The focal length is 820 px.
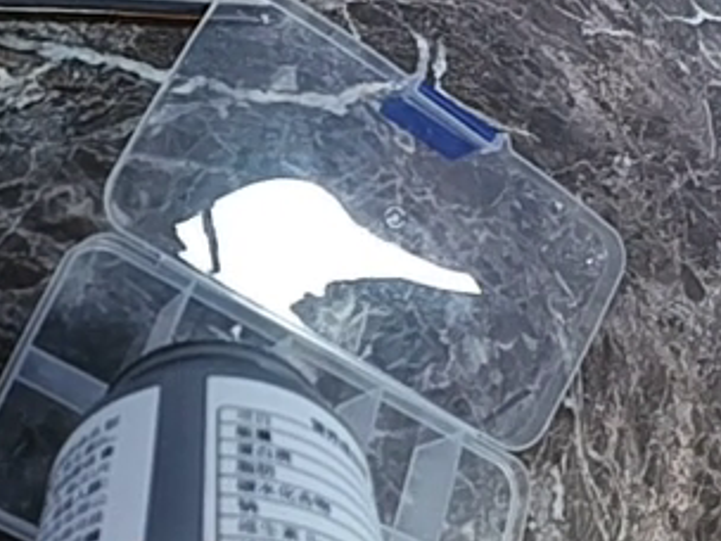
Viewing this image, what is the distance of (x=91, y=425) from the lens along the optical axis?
112mm

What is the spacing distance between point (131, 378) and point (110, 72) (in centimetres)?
11.2

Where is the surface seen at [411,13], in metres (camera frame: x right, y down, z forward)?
(0.020, -0.091, 0.283)

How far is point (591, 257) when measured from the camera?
0.284 m

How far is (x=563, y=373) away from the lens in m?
0.252

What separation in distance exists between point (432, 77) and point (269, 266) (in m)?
0.106

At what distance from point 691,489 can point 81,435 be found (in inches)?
9.13

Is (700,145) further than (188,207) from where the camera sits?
Yes

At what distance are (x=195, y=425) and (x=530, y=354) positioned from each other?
0.161 meters

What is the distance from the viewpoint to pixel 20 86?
18.6 centimetres

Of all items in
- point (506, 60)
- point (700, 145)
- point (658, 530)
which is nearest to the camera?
point (658, 530)

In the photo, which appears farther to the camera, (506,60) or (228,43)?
(506,60)

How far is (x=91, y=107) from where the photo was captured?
0.640ft

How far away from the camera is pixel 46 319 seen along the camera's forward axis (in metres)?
0.167

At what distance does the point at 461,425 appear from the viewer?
0.221 m

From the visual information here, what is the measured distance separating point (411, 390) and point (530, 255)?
0.074m

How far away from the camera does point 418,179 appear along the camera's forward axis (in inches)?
9.81

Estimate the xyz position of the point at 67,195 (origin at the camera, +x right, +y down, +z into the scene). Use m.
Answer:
(-0.068, -0.018, 0.182)

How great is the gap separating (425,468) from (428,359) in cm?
3.1

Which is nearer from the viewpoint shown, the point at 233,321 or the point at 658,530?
the point at 233,321

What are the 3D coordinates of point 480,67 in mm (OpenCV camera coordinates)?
(45, -73, 292)

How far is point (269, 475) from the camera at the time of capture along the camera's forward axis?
0.098m

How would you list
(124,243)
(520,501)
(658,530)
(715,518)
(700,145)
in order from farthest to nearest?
1. (700,145)
2. (715,518)
3. (658,530)
4. (520,501)
5. (124,243)
